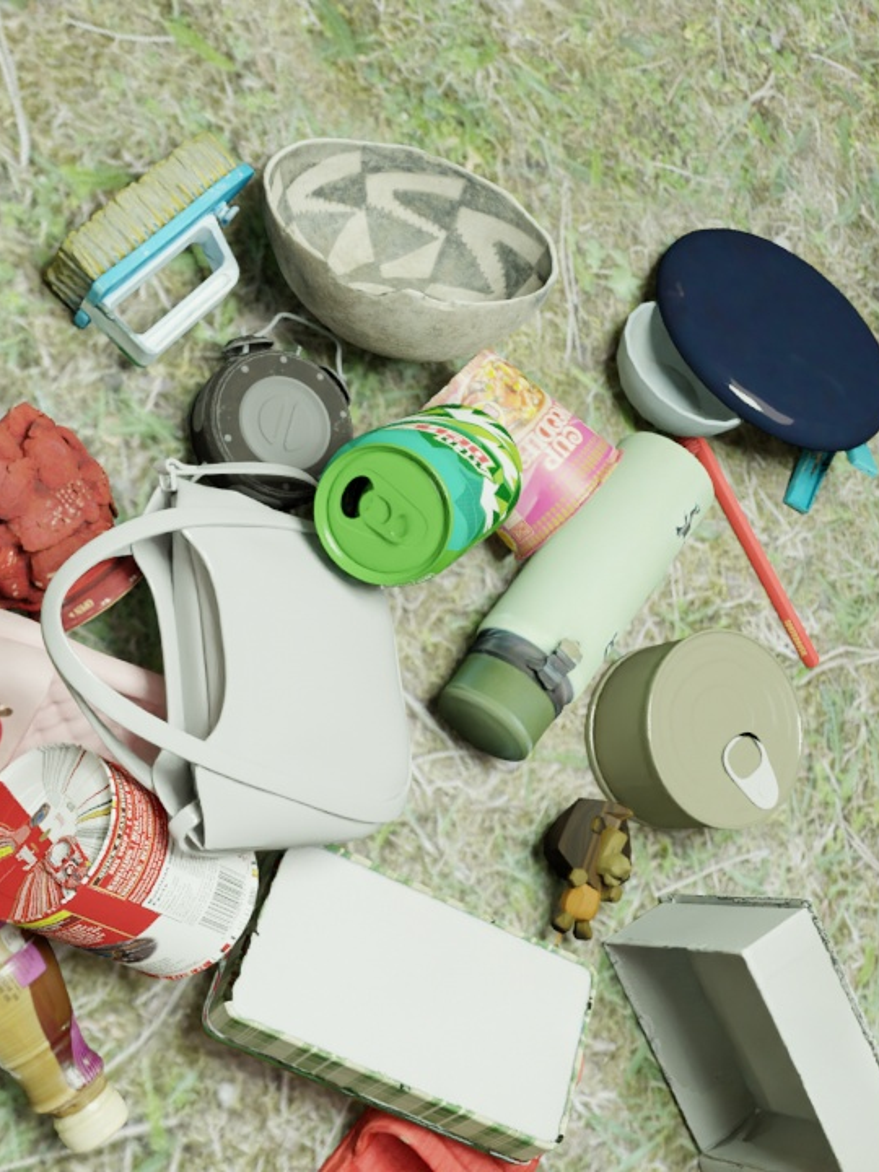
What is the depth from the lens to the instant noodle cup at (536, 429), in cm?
92.4
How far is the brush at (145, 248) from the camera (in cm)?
83.8
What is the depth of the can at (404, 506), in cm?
82.1
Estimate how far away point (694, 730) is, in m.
0.94
